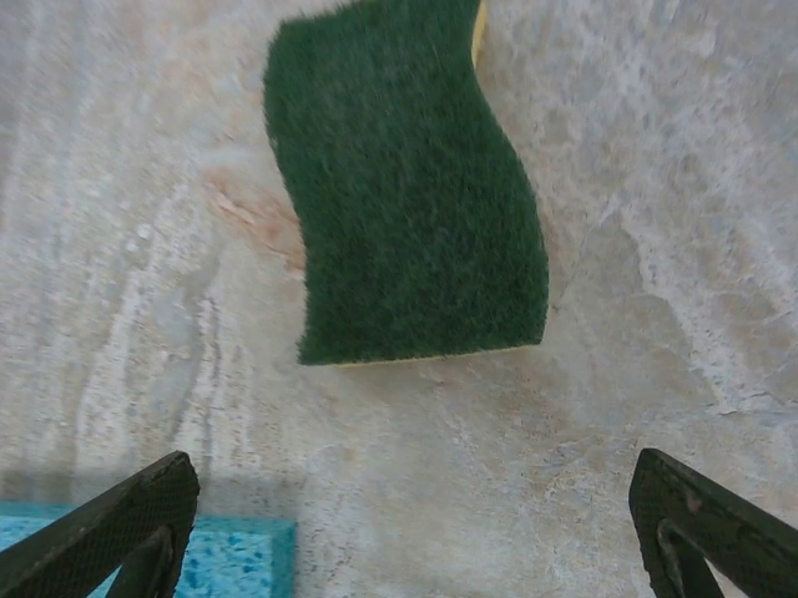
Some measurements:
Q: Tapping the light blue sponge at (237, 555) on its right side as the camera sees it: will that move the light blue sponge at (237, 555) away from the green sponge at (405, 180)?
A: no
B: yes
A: B
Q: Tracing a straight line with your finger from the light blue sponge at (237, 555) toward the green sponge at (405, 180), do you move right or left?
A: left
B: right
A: B
